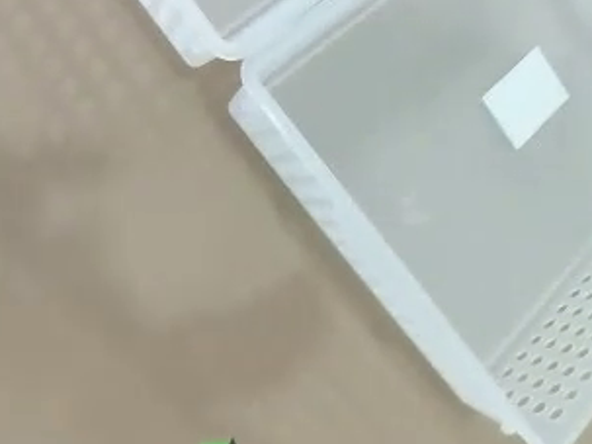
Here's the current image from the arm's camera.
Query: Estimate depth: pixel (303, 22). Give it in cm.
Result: Looks like 24.9 centimeters.
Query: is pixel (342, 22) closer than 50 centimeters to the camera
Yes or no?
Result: Yes
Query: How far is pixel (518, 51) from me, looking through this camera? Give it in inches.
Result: 14.3 inches.
